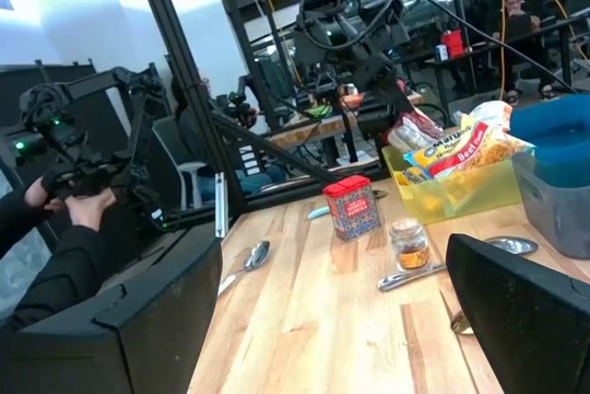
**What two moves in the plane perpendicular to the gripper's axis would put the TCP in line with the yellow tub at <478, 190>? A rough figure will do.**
You'd move 22 cm to the right and 11 cm down.

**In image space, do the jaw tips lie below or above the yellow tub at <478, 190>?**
In the 2D image, the jaw tips are below the yellow tub at <478, 190>.

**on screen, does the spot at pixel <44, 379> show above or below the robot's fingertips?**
In the photo, the spot at pixel <44, 379> is below the robot's fingertips.

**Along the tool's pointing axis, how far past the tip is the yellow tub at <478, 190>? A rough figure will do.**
Close to 36 cm.

